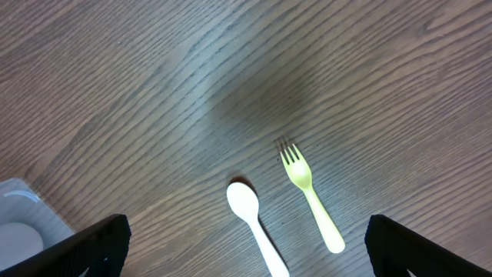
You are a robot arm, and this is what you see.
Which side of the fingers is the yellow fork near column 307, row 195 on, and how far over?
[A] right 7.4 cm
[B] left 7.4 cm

[A]

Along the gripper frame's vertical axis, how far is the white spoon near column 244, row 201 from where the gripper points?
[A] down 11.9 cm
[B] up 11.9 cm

[A]

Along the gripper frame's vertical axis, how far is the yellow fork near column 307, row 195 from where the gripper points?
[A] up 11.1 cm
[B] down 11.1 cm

[B]

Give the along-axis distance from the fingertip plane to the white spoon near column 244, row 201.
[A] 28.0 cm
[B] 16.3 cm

[B]

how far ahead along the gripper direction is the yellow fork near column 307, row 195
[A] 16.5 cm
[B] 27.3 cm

[A]

